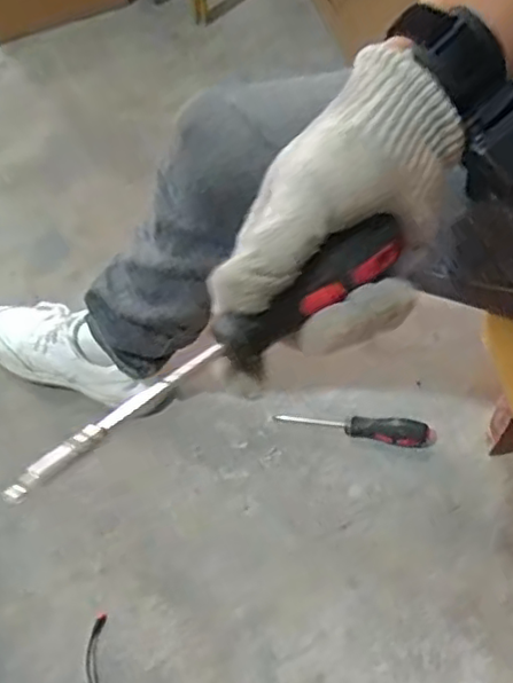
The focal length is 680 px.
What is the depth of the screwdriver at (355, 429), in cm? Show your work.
Opposite edges: (273, 416), (435, 439)
Actual size across the view ≈ 21.1 cm
Size in pixels = √((435 - 273)² + (439 - 416)²) = 164 px
Distance = focal length · actual size / size in pixels = 680 · 21.1 / 164 = 87.5 cm
